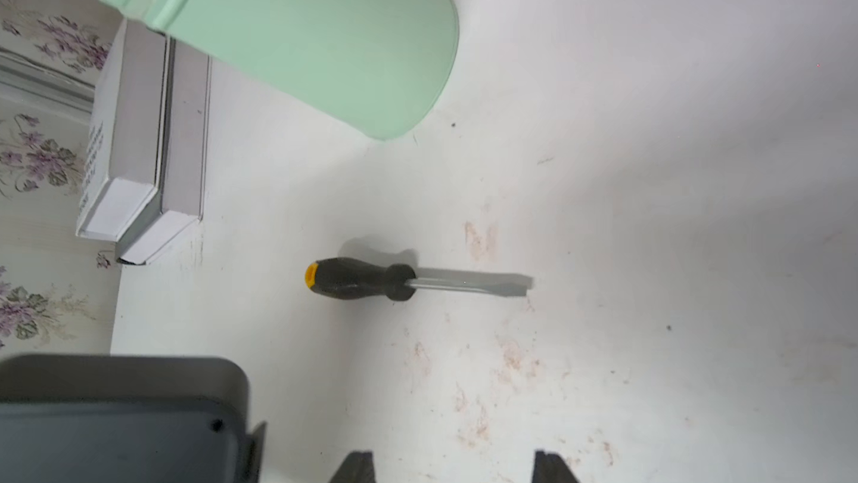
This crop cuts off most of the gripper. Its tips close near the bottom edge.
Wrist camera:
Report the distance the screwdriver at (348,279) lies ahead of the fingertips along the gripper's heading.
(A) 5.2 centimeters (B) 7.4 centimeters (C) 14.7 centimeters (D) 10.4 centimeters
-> (C) 14.7 centimeters
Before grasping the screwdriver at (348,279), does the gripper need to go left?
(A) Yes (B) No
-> (A) Yes
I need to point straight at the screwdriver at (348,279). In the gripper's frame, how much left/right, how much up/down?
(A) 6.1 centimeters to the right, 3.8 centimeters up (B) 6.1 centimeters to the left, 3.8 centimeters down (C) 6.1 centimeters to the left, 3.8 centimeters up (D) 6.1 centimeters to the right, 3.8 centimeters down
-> (B) 6.1 centimeters to the left, 3.8 centimeters down
